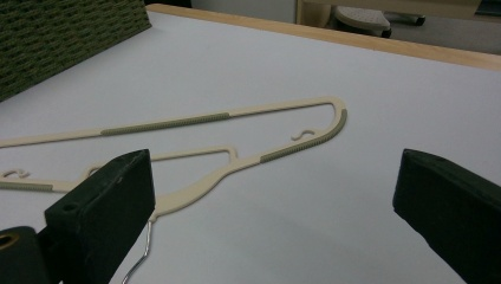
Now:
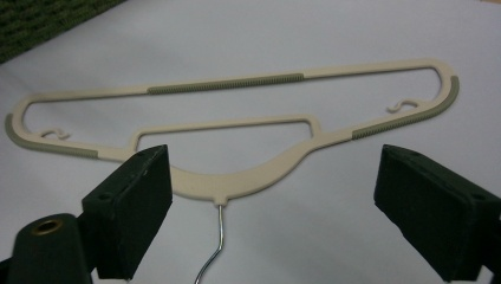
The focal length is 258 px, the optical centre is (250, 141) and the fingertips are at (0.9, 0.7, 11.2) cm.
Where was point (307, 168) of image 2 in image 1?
[224, 188]
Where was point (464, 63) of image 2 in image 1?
[355, 99]
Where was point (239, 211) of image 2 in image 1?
[165, 225]
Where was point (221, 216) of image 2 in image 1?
[150, 230]
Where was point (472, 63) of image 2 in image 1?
[359, 98]
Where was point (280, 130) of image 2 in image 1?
[205, 159]
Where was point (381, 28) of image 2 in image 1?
[296, 73]
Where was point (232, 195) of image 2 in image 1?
[160, 213]
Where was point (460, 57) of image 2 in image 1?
[351, 94]
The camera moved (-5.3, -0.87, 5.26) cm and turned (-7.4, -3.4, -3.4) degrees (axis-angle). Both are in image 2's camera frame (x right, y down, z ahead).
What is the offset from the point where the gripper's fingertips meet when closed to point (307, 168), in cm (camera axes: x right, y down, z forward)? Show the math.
Match in image 1: (224, 188)
Lens distortion: small
With the camera's turn undone = (224, 188) rotated by (7.4, 3.4, 3.4) degrees = (238, 153)
Shift in x = 238 - 307 = -69 px
Pixels from centre = 238 - 250 = -12 px
Depth = (focal length * move right - pixels from centre * move ahead) / shift = (258 * (-5.3) - (-12) * 5.26) / (-69) = (-1367.4 - (-63.12)) / (-69) = -1304.28 / (-69) = 18.9 cm
Right of the camera = (x - centre x) * depth / focal length = (307 - 250) * 18.9 / 258 = 4.2 cm
Down from the camera = (y - centre y) * depth / focal length = (168 - 141) * 18.9 / 258 = 2.0 cm
From the fingertips = (right, down, depth) - fingertips = (4.2, 2.0, 18.9) - (0.9, 0.7, 11.2) = (3.3, 1.3, 7.7) cm
Would the fingertips close on that exact spot? no
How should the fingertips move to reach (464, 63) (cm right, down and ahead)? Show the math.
Match in image 1: (355, 99)
Lens distortion: small
With the camera's turn undone = (355, 99) rotated by (7.4, 3.4, 3.4) degrees = (380, 69)
Shift in x = 380 - 464 = -84 px
Pixels from centre = 380 - 250 = 130 px
Depth = (focal length * move right - pixels from centre * move ahead) / shift = (258 * (-5.3) - 130 * 5.26) / (-84) = (-1367.4 - 683.8) / (-84) = -2051.2 / (-84) = 24.4 cm
Right of the camera ≈ 20.6 cm
Down from the camera ≈ -7.5 cm
From the fingertips = (right, down, depth) - fingertips = (20.6, -7.5, 24.4) - (0.9, 0.7, 11.2) = (19.7, -8.2, 13.2) cm
Would the fingertips close on that exact spot? no
